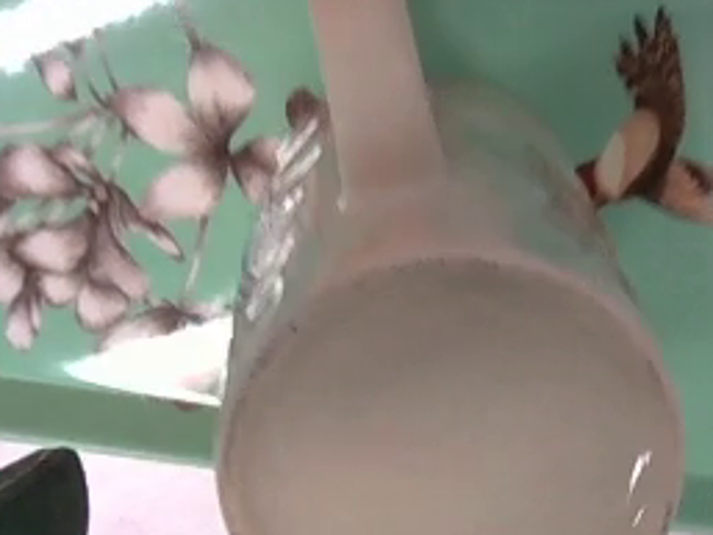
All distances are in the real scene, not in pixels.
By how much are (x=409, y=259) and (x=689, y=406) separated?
0.593 ft

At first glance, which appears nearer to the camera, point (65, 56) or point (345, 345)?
point (345, 345)

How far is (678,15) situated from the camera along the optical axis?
0.283m

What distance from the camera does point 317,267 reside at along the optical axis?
0.564ft

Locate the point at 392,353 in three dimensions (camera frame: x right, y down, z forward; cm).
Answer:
(0.6, 1.3, 16.6)

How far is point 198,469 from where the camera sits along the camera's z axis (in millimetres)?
326

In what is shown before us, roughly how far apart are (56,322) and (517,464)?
0.583ft

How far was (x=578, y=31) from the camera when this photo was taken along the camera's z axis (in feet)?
0.935

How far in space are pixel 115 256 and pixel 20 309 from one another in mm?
31

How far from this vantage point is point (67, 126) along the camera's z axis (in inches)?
11.64

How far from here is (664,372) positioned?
0.168 meters

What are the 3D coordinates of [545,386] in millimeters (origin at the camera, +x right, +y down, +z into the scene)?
(29, 19, 168)

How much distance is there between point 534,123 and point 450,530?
0.140 meters

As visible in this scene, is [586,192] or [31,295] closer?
[586,192]

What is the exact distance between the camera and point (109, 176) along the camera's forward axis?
29.9 cm

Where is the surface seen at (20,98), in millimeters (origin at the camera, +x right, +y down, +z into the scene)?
(-87, -44, 294)

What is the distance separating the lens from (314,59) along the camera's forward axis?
28.9 centimetres

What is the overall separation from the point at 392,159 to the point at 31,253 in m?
0.148

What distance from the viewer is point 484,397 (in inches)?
6.63

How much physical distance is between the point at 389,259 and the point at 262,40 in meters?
0.140

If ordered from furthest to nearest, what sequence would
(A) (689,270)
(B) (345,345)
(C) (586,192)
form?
(A) (689,270)
(C) (586,192)
(B) (345,345)

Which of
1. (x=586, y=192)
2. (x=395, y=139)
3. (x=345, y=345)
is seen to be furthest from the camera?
(x=586, y=192)

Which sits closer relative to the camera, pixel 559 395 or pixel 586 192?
pixel 559 395
